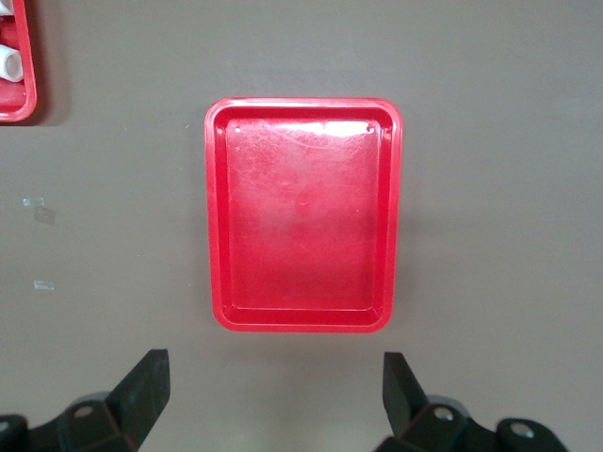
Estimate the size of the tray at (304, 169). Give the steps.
Physical size: about 32.8 cm
Opposite edges: (303, 98), (303, 331)
Apparent size = 331 - 98 = 233 px
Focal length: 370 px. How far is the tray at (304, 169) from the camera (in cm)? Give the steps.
Depth = focal length * physical size / apparent size = 370 * 32.8 / 233 = 52.1 cm
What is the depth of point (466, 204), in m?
0.53
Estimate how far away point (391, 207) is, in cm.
49.9
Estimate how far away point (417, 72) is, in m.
0.49
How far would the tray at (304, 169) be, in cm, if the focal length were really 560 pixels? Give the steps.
Depth = focal length * physical size / apparent size = 560 * 32.8 / 233 = 78.8 cm
